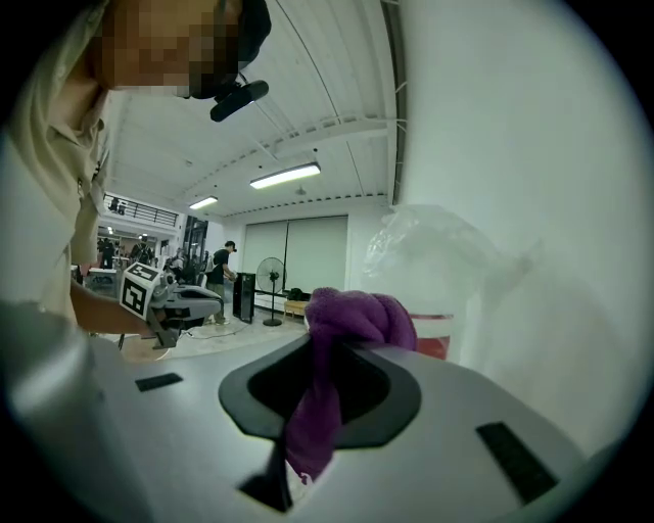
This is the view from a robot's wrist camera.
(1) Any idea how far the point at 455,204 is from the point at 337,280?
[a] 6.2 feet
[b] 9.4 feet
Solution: [b] 9.4 feet
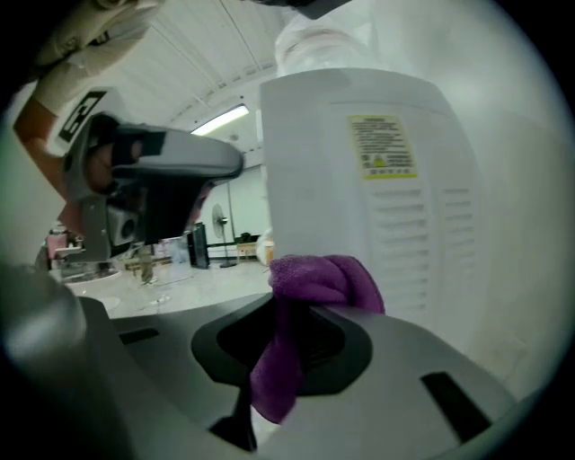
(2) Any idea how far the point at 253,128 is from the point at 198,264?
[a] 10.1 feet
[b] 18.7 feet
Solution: [a] 10.1 feet
